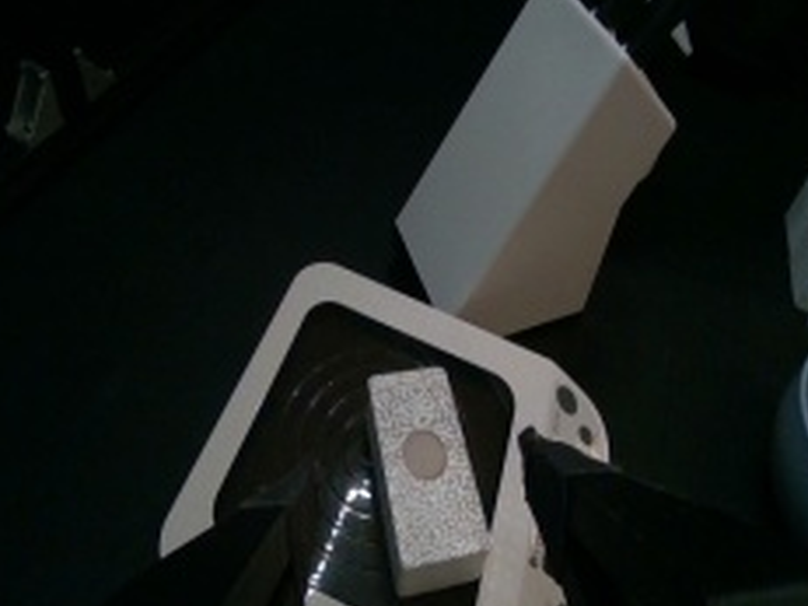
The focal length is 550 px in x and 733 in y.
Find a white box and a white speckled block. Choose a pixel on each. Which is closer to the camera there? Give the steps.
White box: pixel (543, 152), depth ≈ 29.9 cm
White speckled block: pixel (431, 481), depth ≈ 21.9 cm
Depths: 21.9 < 29.9
Answer: white speckled block
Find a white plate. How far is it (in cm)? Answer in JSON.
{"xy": [288, 383], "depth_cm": 25.3}
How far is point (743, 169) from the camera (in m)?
0.508
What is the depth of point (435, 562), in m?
0.205
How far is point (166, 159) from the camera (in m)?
0.418
